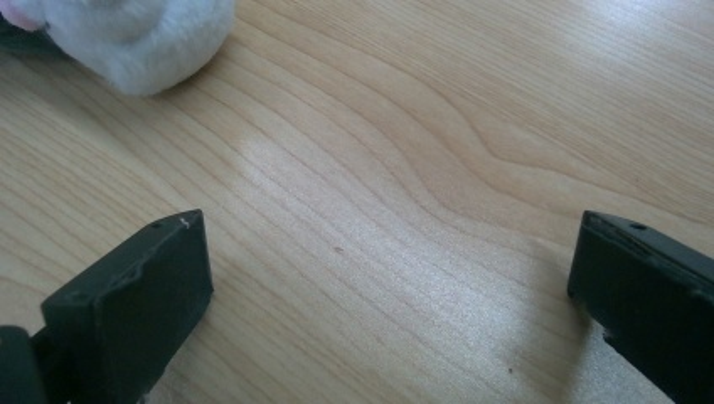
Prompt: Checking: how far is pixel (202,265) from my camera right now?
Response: 8.0 cm

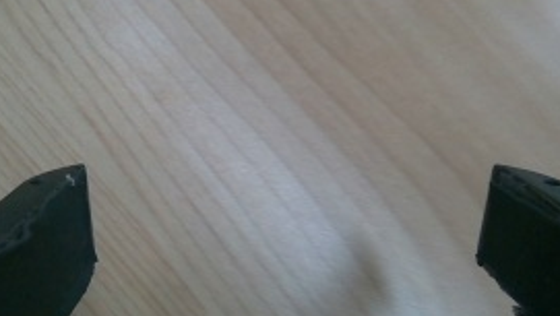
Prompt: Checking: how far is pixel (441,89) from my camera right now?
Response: 15.3 cm

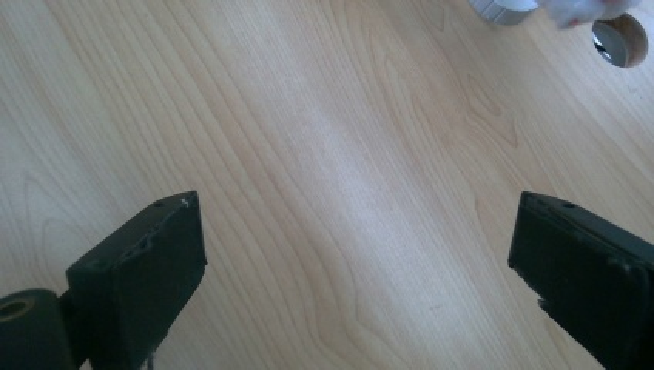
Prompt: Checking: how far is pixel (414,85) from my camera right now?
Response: 23.7 cm

